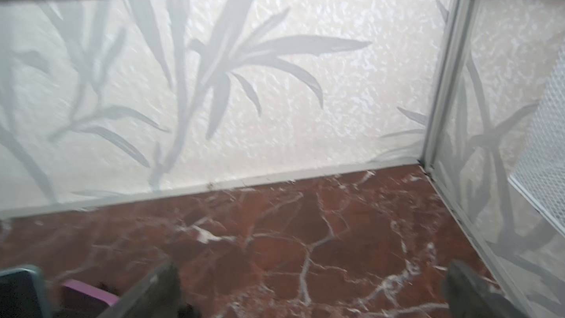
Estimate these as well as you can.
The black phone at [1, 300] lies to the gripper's left.
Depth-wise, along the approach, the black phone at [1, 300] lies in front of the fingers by 103 mm.
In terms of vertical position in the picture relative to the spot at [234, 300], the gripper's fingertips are further up.
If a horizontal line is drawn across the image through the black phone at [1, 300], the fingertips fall above it.
